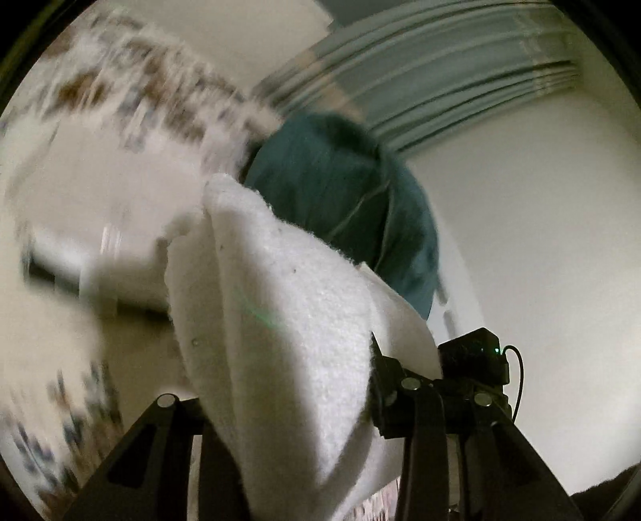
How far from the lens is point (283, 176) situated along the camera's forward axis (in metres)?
0.590

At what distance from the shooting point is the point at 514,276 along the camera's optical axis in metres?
0.864

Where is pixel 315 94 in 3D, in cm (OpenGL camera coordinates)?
(-3.8, 94.5, -106.4)

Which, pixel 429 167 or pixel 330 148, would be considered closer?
pixel 330 148

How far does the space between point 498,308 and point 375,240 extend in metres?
0.650

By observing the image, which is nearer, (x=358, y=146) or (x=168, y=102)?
(x=168, y=102)

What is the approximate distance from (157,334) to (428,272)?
909 mm

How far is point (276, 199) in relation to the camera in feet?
1.905

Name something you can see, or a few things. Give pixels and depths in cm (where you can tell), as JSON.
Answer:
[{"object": "floral bed cover", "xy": [132, 93]}, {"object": "dark teal cloth", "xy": [339, 200], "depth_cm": 71.1}, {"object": "white fuzzy garment", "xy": [288, 320]}]

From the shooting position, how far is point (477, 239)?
102.7cm

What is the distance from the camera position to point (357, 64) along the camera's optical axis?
922 mm

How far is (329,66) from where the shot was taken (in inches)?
36.19

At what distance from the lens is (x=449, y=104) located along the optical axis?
3.535 feet

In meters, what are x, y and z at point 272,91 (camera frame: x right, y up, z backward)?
(-0.259, 0.936, -1.003)

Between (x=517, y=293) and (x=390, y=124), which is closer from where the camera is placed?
(x=517, y=293)

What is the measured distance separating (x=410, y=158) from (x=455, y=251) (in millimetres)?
757

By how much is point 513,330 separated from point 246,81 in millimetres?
1787

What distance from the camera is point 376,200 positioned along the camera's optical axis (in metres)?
0.793
